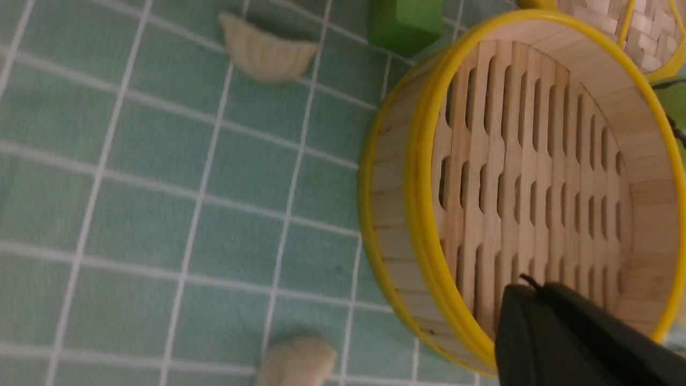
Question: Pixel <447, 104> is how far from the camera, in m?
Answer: About 0.31 m from the camera.

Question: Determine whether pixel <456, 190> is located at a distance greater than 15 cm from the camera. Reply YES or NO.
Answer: YES

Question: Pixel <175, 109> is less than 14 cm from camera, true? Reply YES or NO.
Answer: NO

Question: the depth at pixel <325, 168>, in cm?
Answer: Pixel <325, 168> sits about 30 cm away.

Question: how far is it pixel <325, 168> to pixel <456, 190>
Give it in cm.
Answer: It's about 8 cm.

